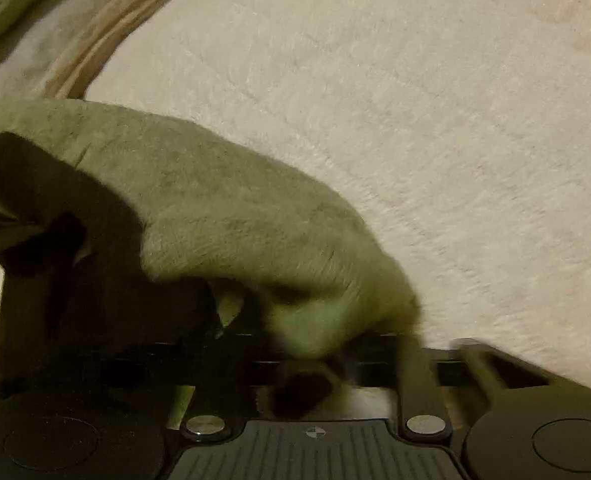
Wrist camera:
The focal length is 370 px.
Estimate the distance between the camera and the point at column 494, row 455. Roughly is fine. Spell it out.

five centimetres

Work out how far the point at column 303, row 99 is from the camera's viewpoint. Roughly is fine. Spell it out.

twenty-six centimetres

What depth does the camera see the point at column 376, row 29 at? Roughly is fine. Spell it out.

twenty-six centimetres

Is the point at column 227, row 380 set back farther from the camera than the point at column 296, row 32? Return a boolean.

false

